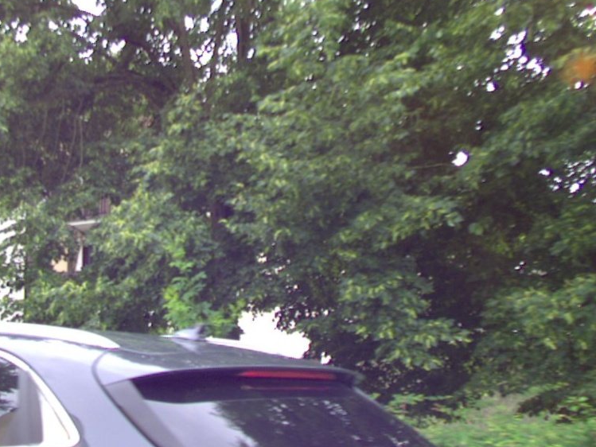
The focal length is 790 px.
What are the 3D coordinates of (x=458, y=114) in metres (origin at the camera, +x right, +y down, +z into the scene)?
(1.26, -0.84, 6.94)

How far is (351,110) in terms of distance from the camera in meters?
6.13

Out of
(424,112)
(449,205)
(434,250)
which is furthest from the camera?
(434,250)

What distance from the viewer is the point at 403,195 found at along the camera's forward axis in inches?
246

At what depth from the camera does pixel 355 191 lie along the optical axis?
6445 millimetres

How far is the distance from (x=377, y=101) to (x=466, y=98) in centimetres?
139

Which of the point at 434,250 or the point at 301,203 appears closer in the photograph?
the point at 301,203

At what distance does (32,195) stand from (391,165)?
3.82 meters

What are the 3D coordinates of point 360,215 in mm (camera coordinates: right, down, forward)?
(461, -49, 6449)

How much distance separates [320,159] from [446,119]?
111 cm

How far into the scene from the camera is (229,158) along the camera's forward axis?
7519mm

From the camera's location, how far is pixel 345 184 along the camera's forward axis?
21.5 feet

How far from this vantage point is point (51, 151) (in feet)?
36.7

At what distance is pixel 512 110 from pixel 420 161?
81 cm

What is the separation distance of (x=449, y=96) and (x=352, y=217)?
1.22 meters

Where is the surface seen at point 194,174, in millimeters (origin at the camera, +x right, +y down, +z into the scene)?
(-995, -459, 7655)

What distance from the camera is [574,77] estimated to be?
630cm

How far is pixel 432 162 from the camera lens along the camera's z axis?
7.37 meters

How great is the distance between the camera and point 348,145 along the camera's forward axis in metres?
7.21

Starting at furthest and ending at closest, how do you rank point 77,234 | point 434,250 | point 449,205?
point 434,250
point 77,234
point 449,205

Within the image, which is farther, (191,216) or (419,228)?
(191,216)

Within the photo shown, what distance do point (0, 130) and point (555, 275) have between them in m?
5.24

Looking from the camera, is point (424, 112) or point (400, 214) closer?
point (400, 214)
